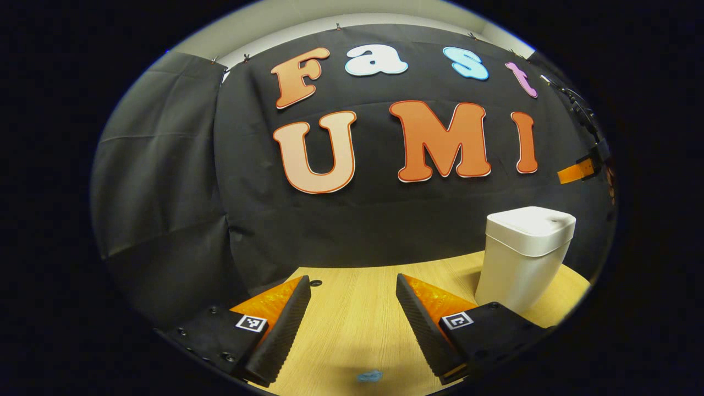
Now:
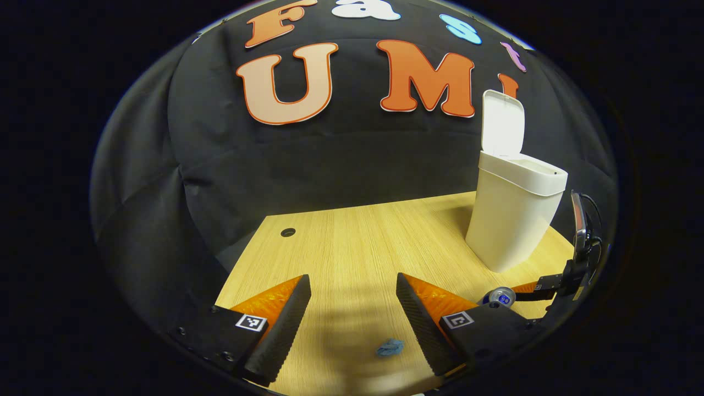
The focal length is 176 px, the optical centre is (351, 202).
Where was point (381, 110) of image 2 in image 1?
[400, 182]
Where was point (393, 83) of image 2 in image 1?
[408, 153]
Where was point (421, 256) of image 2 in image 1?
hidden
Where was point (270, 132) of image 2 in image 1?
[306, 199]
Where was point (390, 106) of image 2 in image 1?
[407, 178]
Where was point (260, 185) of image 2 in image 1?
[296, 241]
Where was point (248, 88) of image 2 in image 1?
[285, 155]
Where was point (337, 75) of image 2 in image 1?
[358, 147]
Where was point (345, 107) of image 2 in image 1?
[368, 180]
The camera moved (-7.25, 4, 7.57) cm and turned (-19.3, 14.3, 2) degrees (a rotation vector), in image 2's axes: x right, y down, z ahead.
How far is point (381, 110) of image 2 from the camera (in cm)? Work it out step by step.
In image 1: (400, 182)
Lens distortion: too large to triangulate
Depth ~ 45.1 cm
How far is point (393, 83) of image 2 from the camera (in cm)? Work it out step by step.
In image 1: (408, 153)
Lens distortion: too large to triangulate
Depth ~ 39.5 cm
